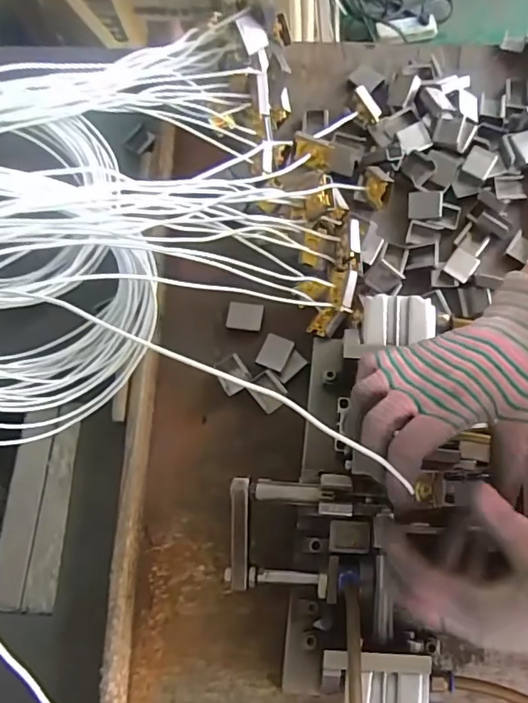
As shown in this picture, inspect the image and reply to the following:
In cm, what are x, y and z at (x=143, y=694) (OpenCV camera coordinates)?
(-9.2, 27.4, 39.5)

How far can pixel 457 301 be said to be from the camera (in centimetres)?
48.4

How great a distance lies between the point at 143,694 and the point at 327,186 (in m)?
0.433

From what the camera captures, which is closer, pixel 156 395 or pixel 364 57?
pixel 156 395

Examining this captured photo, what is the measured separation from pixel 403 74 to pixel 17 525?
0.586m

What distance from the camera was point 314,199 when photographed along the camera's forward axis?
45.8 centimetres

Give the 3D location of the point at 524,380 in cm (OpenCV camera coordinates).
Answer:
(15.9, 2.0, 29.1)

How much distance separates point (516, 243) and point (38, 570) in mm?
539

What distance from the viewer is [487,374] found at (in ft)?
0.946

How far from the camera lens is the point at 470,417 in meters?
0.282

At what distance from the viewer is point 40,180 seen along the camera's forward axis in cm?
38.7

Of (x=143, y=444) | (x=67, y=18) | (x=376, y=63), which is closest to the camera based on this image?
(x=143, y=444)

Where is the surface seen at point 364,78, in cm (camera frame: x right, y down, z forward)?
(11.5, -28.3, 58.5)

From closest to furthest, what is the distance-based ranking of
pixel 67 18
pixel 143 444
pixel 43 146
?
pixel 143 444
pixel 43 146
pixel 67 18

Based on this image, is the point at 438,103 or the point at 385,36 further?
the point at 385,36

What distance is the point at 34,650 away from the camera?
0.443 m

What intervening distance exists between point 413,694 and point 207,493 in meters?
0.232

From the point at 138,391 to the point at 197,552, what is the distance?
0.147 metres

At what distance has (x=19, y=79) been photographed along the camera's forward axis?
481 mm

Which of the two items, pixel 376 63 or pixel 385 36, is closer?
pixel 376 63

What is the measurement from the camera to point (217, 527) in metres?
0.440

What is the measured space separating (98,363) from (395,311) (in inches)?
10.11

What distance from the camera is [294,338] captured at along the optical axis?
0.487 m
